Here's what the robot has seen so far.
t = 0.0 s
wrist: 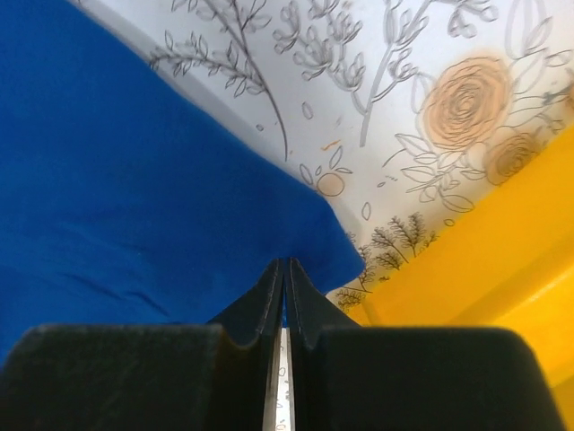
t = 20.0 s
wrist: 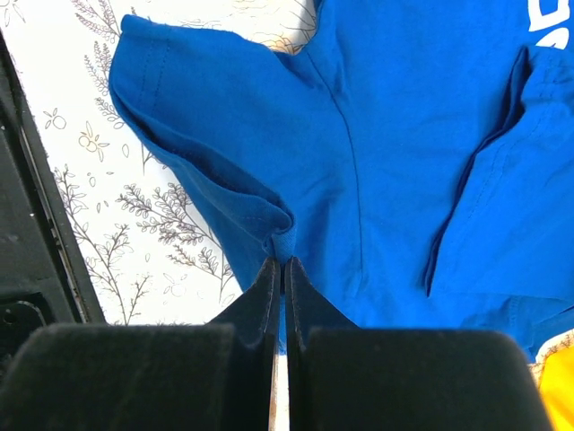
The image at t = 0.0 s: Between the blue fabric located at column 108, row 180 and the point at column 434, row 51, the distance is 13.3 centimetres.
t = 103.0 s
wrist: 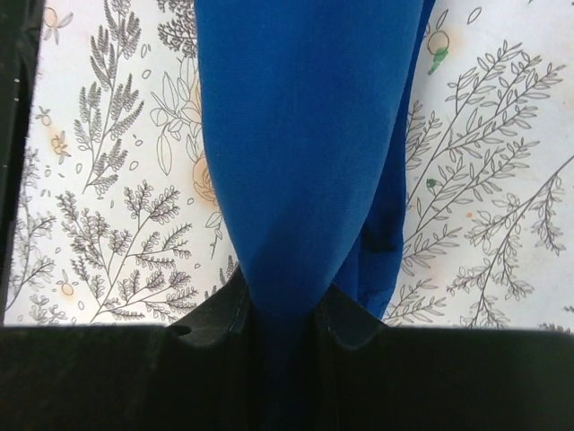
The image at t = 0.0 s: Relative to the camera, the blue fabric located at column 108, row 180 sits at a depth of 13.3 centimetres.
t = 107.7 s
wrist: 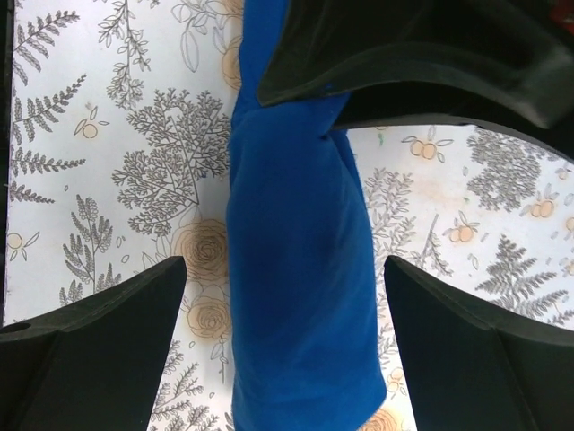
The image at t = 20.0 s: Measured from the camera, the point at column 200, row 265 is 20.8 centimetres away.
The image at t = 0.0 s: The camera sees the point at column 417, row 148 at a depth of 15.4 centimetres.
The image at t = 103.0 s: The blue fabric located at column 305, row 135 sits 9.0 centimetres from the camera.
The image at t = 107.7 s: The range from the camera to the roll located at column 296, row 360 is 16.0 centimetres.
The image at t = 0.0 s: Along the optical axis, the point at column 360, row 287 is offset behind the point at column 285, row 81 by 6.5 centimetres.
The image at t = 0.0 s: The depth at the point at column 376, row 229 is 17.5 centimetres.
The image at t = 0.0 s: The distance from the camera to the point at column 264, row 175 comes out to 14.6 centimetres.
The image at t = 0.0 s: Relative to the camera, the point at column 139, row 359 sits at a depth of 3.2 centimetres.
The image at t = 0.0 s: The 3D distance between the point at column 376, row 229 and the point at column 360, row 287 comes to 3.9 centimetres.
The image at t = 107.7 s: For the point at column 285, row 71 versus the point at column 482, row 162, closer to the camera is the point at column 285, row 71.
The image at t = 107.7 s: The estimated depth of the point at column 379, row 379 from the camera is 18.7 centimetres.
